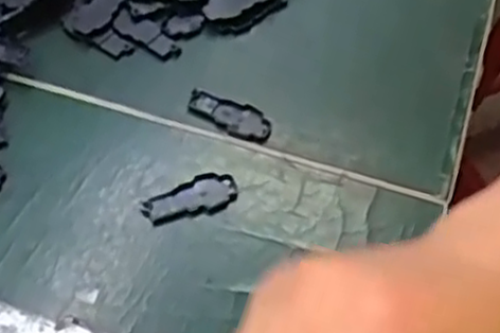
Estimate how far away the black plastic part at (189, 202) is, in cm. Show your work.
Opposite edges: (146, 218), (235, 180)
True size ≈ 4.0 cm
Size in pixels = √((235 − 146)² + (218 − 180)²) = 97 px
Focal length ≈ 790 px
Distance = focal length × true size / size in pixels = 790 × 4.0 / 97 = 32.6 cm
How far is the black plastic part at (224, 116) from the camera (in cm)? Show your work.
Opposite edges: (188, 104), (271, 130)
True size ≈ 3.9 cm
Size in pixels = √((271 − 188)² + (130 − 104)²) = 87 px
Distance = focal length × true size / size in pixels = 790 × 3.9 / 87 = 35.4 cm
